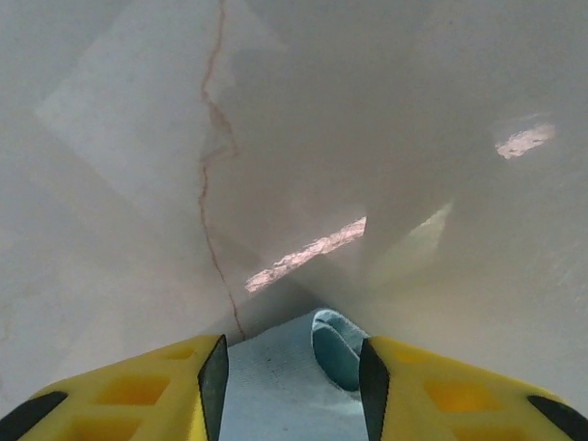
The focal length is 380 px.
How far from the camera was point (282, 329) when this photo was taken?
10.5 centimetres

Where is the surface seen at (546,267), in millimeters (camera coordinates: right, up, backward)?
(59, -11, -89)

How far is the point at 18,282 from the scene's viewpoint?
0.112m

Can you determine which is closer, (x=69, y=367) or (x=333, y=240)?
(x=333, y=240)

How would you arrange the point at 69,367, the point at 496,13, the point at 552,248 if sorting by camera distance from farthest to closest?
1. the point at 69,367
2. the point at 552,248
3. the point at 496,13

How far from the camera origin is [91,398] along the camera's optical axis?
6.2cm

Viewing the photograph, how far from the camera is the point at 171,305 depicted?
0.362ft

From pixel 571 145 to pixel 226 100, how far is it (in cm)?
6.7

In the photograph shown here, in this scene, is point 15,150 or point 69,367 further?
point 69,367

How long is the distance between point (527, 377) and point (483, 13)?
3.99 inches

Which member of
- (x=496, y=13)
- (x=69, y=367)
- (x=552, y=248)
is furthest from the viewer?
(x=69, y=367)

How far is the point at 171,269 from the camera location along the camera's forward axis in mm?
102

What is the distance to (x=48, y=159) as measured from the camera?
0.284 feet

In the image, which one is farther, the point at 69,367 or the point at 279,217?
the point at 69,367

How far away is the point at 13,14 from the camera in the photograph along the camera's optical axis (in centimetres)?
6.9

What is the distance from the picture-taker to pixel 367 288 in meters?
0.098

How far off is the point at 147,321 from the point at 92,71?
74 millimetres

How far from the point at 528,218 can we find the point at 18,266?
0.134 m

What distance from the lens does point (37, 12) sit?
69 mm

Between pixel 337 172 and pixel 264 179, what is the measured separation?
0.053 feet

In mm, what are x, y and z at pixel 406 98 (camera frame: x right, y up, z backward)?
(21, 23, -71)

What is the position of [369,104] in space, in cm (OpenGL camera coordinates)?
(1.4, 2.2, -7.2)
